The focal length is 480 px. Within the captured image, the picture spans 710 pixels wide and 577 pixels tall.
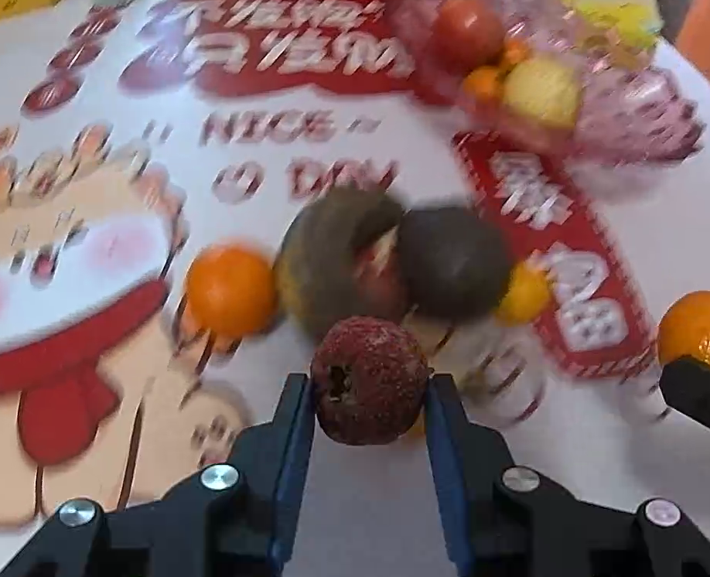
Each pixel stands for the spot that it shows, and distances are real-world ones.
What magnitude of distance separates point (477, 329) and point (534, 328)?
1.34 inches

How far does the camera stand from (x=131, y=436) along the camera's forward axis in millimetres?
187

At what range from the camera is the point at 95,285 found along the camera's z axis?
8.99 inches

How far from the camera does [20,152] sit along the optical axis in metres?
0.281

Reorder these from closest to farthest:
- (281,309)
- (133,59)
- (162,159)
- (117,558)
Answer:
(117,558) → (281,309) → (162,159) → (133,59)

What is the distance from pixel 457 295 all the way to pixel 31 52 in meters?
0.487

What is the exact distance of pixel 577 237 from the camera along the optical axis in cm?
29.2

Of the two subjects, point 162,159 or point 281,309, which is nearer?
point 281,309

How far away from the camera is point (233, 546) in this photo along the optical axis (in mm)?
66

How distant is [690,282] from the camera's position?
0.284 meters

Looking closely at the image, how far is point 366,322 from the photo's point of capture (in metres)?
0.123

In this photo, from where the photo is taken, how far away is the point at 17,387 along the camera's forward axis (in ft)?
0.620

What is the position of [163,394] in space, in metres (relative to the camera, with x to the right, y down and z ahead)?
(-0.087, 0.049, 0.202)

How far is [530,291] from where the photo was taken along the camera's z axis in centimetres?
22.7

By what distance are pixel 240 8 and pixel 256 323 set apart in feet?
1.315

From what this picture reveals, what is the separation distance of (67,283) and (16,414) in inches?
3.08

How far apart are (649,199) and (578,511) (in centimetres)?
35.2

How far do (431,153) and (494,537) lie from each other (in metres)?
0.290

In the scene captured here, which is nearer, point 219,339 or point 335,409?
point 335,409

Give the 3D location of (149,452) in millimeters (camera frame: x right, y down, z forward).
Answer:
(-89, 72, 185)

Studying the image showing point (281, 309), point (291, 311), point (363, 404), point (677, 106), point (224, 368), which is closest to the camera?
point (363, 404)

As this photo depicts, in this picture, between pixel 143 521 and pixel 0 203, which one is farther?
pixel 0 203

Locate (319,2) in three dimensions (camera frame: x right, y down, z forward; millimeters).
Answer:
(-42, -320, 465)
